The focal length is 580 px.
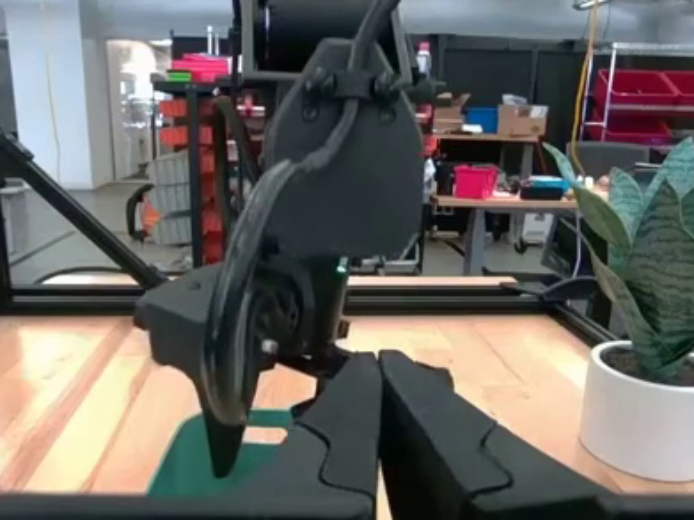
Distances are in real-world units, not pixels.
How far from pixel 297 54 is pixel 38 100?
535.5 cm

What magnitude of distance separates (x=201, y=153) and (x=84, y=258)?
1423mm

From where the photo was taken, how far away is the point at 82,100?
480.8 cm

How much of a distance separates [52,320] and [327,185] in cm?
60.5

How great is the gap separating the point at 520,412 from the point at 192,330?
367mm

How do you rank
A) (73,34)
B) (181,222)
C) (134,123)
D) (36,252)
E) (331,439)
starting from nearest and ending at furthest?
(331,439) → (181,222) → (36,252) → (73,34) → (134,123)

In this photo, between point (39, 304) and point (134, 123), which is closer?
point (39, 304)

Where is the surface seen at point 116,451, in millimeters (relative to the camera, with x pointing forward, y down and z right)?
(429, 148, -178)

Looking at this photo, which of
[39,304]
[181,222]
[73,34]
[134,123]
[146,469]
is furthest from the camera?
[134,123]

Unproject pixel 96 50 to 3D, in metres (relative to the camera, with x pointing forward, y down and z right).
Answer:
(4.839, -1.789, -2.144)

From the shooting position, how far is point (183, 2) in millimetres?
4788

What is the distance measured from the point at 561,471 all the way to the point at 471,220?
263.1 centimetres

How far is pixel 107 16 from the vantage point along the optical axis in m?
4.735

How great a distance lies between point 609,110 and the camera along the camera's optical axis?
3.650 metres

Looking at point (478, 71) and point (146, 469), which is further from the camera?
point (478, 71)

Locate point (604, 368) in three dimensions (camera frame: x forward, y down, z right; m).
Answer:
(0.440, 0.082, 0.194)

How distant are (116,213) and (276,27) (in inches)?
173.89

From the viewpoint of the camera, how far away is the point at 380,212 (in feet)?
0.703

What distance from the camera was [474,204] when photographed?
7.532 ft

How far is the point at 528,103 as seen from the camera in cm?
374.6

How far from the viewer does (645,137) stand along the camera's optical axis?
12.183ft

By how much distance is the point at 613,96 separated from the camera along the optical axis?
364.6cm

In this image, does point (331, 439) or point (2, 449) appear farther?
point (2, 449)
